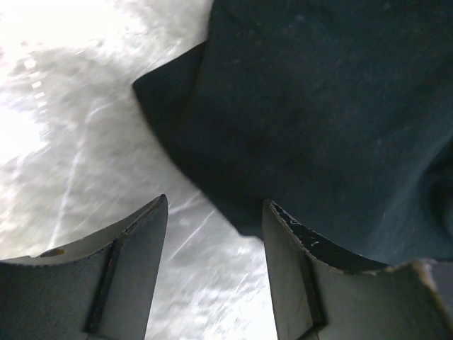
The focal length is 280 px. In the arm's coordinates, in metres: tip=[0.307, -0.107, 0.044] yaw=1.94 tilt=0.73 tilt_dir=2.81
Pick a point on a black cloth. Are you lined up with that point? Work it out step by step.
Black cloth: pixel (310, 105)
Spot straight below the gripper: (190, 183)
Gap right in the picture ~ 0.077 m
Gap up in the picture ~ 0.047 m
Picture right, in the arm's axes = (cos(yaw), sin(yaw)) = (cos(1.94), sin(1.94)) = (-0.361, 0.933)
Picture up, in the arm's axes = (-sin(yaw), cos(yaw)) = (-0.933, -0.361)
Move = gap right * picture right + gap up * picture up = 0.077 * (-0.361, 0.933) + 0.047 * (-0.933, -0.361) = (-0.072, 0.055) m
New position = tip + move = (0.307, -0.107) + (-0.072, 0.055) = (0.235, -0.052) m
Length of the move = sqrt((-0.072)**2 + 0.055**2) = 0.091 m
Lined up (within 0.02 m)? 0.091 >= 0.02, so no
